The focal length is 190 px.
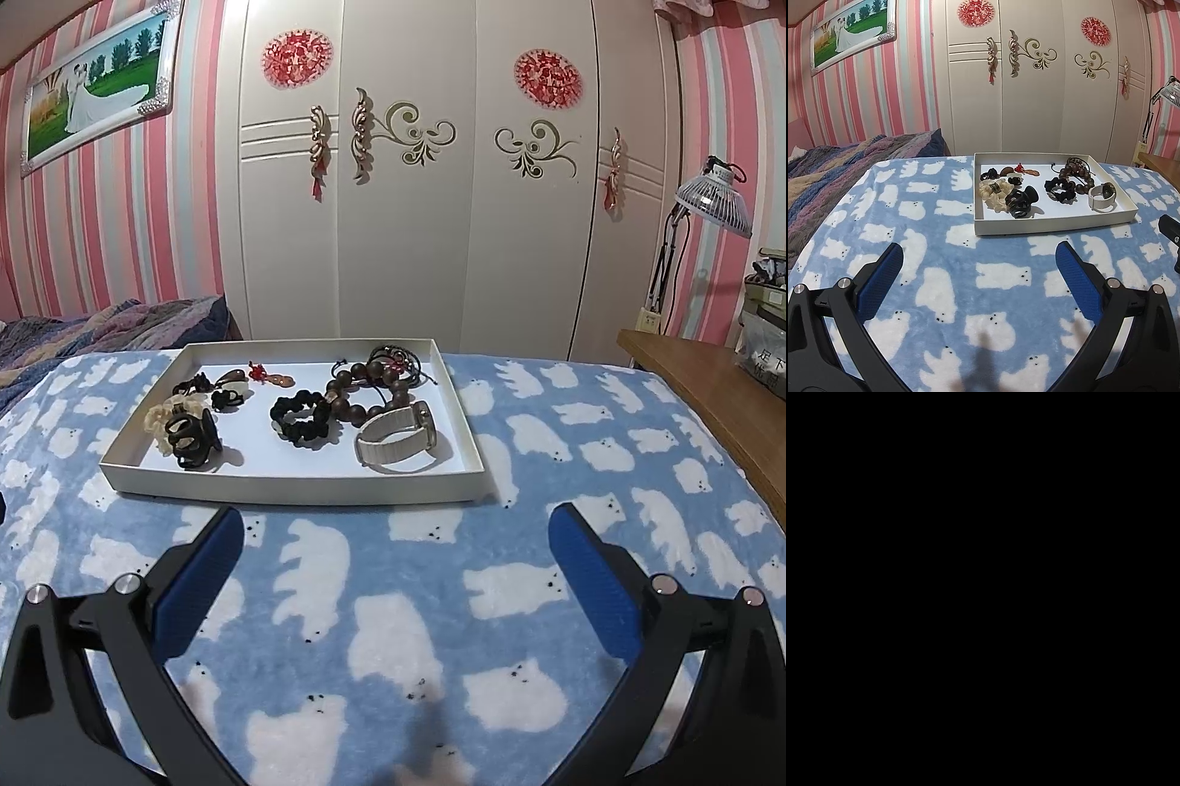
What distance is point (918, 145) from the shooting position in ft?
3.89

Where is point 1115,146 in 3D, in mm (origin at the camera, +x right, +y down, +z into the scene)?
(990, -360, 1110)

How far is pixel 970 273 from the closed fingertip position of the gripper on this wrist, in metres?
0.13

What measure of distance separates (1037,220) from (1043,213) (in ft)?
0.22

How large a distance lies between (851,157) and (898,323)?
4.494 ft

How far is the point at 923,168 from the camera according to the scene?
466 millimetres

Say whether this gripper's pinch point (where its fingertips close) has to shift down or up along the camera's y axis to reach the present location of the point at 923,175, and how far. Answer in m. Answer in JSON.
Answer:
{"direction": "up", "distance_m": 0.083}

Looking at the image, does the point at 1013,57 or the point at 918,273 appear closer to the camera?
the point at 918,273

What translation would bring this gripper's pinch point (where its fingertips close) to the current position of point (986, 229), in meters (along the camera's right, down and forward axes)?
(0.008, 0.018, 0.151)

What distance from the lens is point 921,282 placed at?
222 mm

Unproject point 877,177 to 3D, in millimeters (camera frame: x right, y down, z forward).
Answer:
(-283, -48, 434)

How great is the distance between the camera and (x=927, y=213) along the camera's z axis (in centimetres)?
33.2

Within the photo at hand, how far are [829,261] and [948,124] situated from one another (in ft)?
3.52

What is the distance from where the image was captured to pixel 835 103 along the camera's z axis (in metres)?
1.48

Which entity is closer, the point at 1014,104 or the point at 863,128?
the point at 1014,104

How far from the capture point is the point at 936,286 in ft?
0.72

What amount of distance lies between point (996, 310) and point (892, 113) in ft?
6.52

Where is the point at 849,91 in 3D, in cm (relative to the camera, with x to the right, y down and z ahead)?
(-149.8, -116.0, 143.0)

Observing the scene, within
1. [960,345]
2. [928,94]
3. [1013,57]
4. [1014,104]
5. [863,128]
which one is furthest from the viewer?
[863,128]

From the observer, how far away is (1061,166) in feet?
1.57

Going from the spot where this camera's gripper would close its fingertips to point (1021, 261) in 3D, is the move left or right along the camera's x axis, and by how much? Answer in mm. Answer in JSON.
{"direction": "right", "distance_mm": 58}

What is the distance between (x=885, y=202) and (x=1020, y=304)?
1.058 feet

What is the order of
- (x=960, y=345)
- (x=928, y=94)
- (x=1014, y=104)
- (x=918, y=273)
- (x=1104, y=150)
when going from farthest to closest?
(x=928, y=94) > (x=1104, y=150) > (x=1014, y=104) > (x=918, y=273) > (x=960, y=345)

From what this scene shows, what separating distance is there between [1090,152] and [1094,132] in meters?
0.15

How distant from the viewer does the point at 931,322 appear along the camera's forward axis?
0.581 feet

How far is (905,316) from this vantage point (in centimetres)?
18.0
